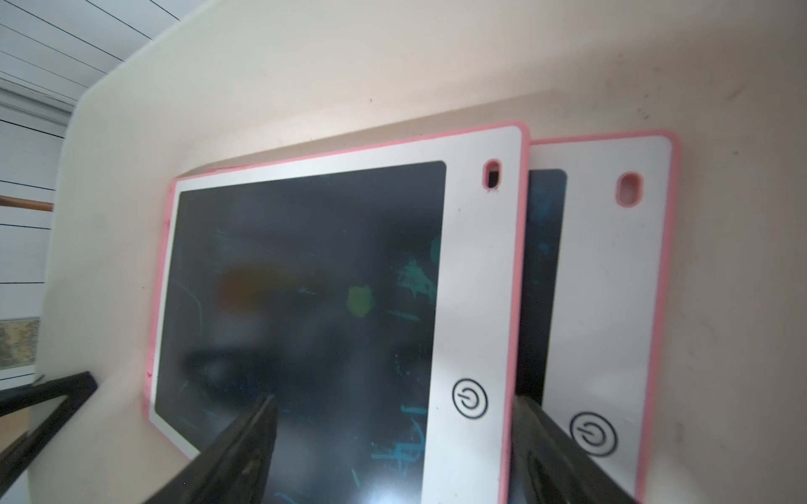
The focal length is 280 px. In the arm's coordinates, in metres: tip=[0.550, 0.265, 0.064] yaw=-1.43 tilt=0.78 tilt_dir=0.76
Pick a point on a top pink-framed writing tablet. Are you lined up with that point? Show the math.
Top pink-framed writing tablet: at (305, 284)
Going straight down, the gripper lands at: (410, 400)
Gap right in the picture ≈ -0.060 m
Gap up in the picture ≈ 0.041 m
Picture right, in the arm's axes = (cos(yaw), sin(yaw)) = (cos(-1.43), sin(-1.43)) = (0.140, -0.990)
Picture up, in the arm's axes = (-sin(yaw), cos(yaw)) = (0.990, 0.140)
Move = gap right × picture right + gap up × picture up = -0.060 × (0.140, -0.990) + 0.041 × (0.990, 0.140) = (0.032, 0.065) m
Goal = tip + move = (0.550, 0.265) + (0.032, 0.065) = (0.582, 0.330) m
Distance to move = √(0.032² + 0.065²) = 0.072 m
Lined up (within 0.02 m)? 0.072 ≥ 0.02, so no
